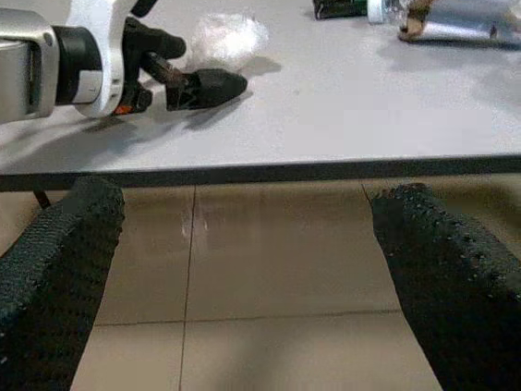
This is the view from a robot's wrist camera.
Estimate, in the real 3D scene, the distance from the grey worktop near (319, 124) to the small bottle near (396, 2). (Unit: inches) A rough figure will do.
Taking depth into account, the grey worktop near (319, 124) and the small bottle near (396, 2) are 8 in apart.

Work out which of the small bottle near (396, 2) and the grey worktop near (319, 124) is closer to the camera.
Measured from the camera, the closer of the small bottle near (396, 2) and the grey worktop near (319, 124) is the grey worktop.

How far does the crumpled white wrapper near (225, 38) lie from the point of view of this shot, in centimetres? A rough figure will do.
In camera coordinates, the crumpled white wrapper near (225, 38) has a depth of 29 cm.

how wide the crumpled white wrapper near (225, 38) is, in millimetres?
Measured across, the crumpled white wrapper near (225, 38) comes to 62 mm.

